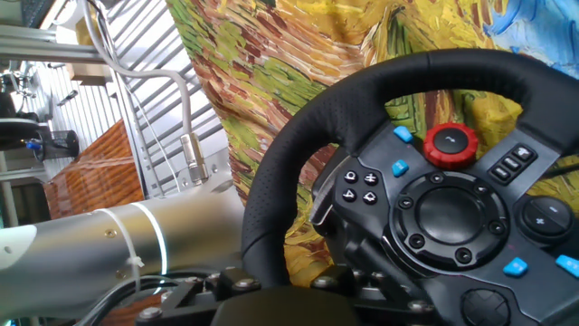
Relative to the camera, the spot at pixel x=441, y=75 sits at a depth of 0.306 m.
From where the picture was taken, the spot at pixel x=210, y=84 is about 0.640 m away.
The camera depth at the spot at pixel x=506, y=258 is 0.237 m.
The range from the camera to the spot at pixel x=59, y=33 is 1.010 m.
The photo places the spot at pixel x=289, y=85 at a depth of 0.537 m.
The real-world distance between the spot at pixel x=289, y=85 and the spot at pixel x=367, y=220 is approximately 0.302 m.
